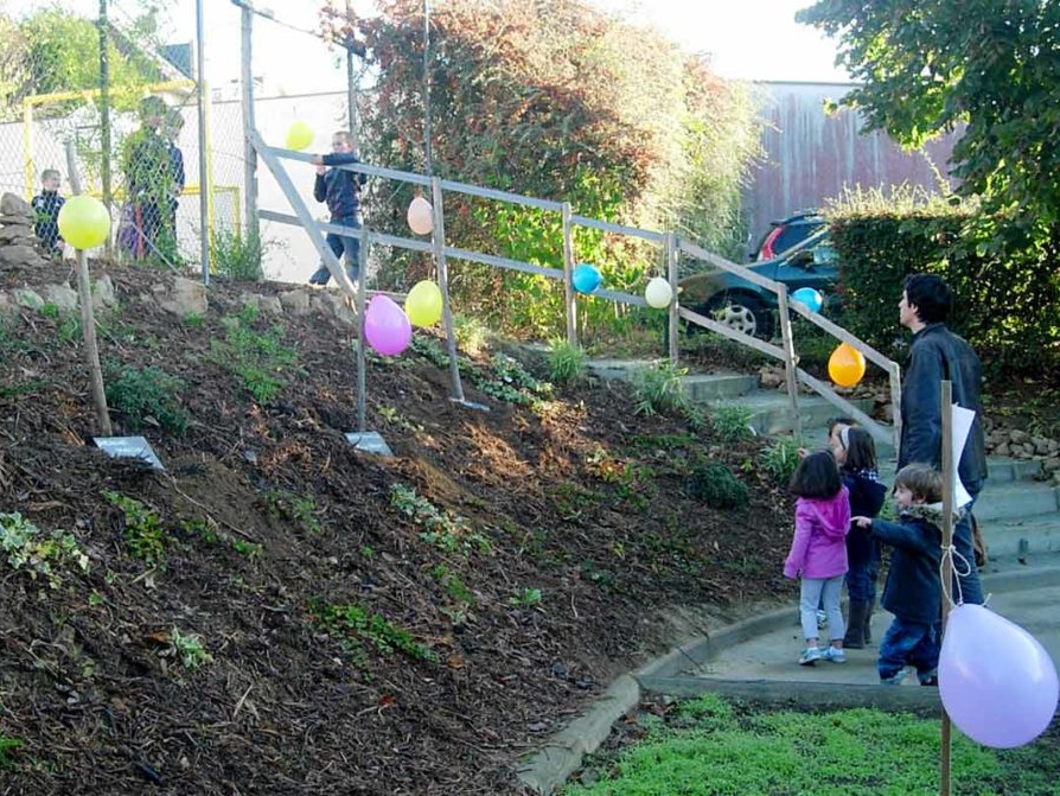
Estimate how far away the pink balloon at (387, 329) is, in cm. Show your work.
Edges: (384, 295), (384, 356)
Real span ≈ 37.5 cm
Span in pixels = 356 − 295 = 61 px
Focal length ≈ 1290 px
Depth = focal length × real span ÷ span in pixels = 1290 × 37.5 ÷ 61 = 793.0 cm
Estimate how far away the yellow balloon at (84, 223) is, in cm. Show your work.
Edges: (84, 195), (84, 251)
Real span ≈ 25.5 cm
Span in pixels = 251 − 195 = 56 px
Depth = focal length × real span ÷ span in pixels = 1290 × 25.5 ÷ 56 = 587.4 cm
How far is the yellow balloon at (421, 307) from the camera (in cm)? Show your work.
Edges: (426, 279), (426, 329)
Real span ≈ 33.6 cm
Span in pixels = 329 − 279 = 50 px
Depth = focal length × real span ÷ span in pixels = 1290 × 33.6 ÷ 50 = 866.9 cm
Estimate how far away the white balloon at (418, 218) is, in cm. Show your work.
Edges: (420, 195), (420, 235)
Real span ≈ 37.7 cm
Span in pixels = 235 − 195 = 40 px
Depth = focal length × real span ÷ span in pixels = 1290 × 37.7 ÷ 40 = 1215.8 cm
